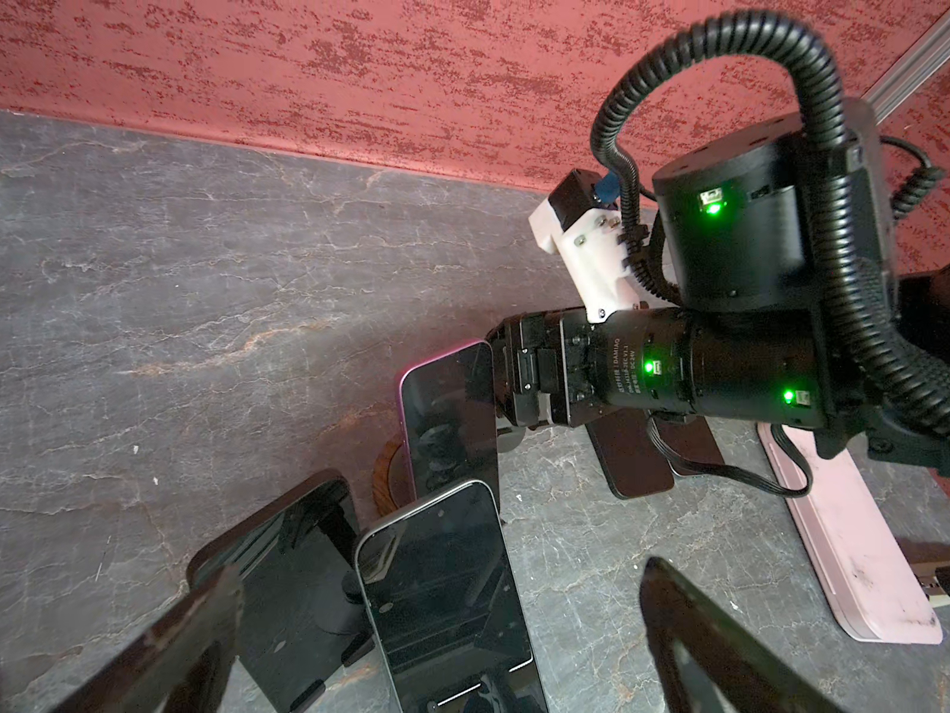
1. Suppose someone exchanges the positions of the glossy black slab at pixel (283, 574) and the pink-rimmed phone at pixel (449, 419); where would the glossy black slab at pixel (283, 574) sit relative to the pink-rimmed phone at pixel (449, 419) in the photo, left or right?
right
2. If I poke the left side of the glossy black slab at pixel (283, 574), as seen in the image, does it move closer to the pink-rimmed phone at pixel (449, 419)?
yes
